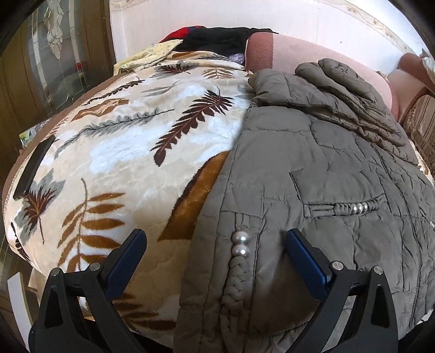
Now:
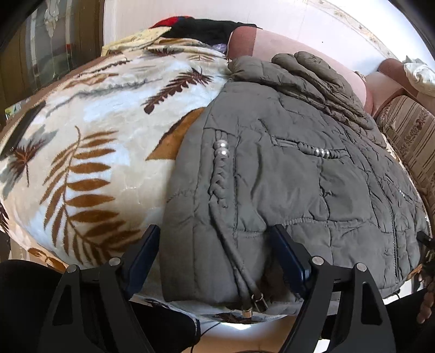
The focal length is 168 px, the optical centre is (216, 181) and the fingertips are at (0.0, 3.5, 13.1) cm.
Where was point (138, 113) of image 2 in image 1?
[147, 166]
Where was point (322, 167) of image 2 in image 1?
[359, 233]
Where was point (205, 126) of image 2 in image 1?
[222, 207]
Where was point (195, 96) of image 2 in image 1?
[213, 134]
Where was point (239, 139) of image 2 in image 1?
[264, 223]
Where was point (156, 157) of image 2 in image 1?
[169, 236]
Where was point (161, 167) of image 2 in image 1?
[176, 250]
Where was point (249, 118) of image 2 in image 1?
[277, 183]
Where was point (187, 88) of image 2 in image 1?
[204, 121]
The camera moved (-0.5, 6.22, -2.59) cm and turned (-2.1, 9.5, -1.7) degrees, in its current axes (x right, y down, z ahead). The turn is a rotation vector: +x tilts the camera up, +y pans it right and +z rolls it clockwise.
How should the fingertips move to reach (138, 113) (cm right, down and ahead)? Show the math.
In image 1: (147, 166)
Lens distortion: too large to triangulate
Estimated depth ≈ 19.1 cm
Right of the camera ≈ -10.3 cm
Down from the camera ≈ -8.9 cm
Offset = (right, down, depth) - fingertips = (-10.3, -8.9, 19.1) - (0.0, 3.5, 13.1) = (-10.3, -12.4, 6.0) cm
Would the fingertips close on that exact spot? no
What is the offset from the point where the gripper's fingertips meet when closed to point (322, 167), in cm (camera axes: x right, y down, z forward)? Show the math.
In image 1: (359, 233)
Lens distortion: too large to triangulate
Estimated depth ≈ 15.2 cm
Right of the camera ≈ 11.4 cm
Down from the camera ≈ -1.5 cm
Offset = (right, down, depth) - fingertips = (11.4, -1.5, 15.2) - (0.0, 3.5, 13.1) = (11.4, -5.0, 2.1) cm
Would the fingertips close on that exact spot? no
